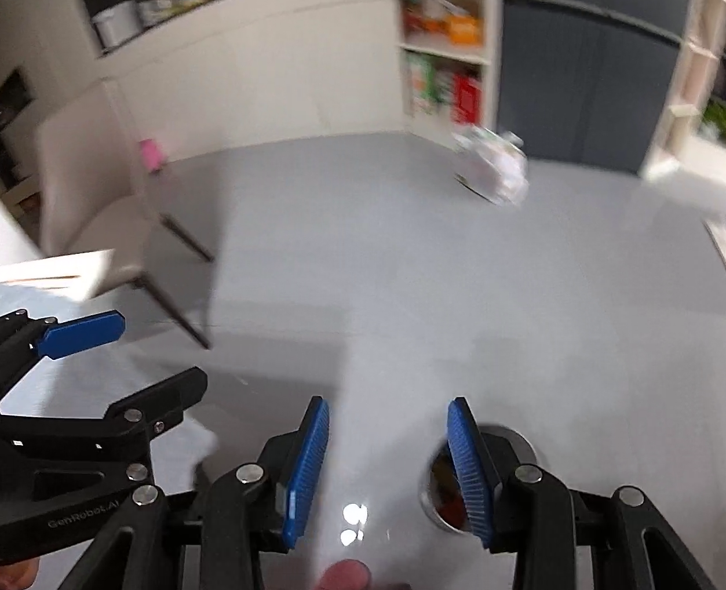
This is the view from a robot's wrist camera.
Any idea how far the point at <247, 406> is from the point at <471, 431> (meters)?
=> 1.012 meters
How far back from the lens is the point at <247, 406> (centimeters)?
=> 98.9 centimeters
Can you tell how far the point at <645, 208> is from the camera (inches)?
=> 48.6 inches
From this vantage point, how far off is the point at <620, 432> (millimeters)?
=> 756 millimeters
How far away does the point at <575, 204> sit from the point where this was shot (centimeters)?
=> 128.5 centimeters
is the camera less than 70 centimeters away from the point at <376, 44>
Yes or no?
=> no
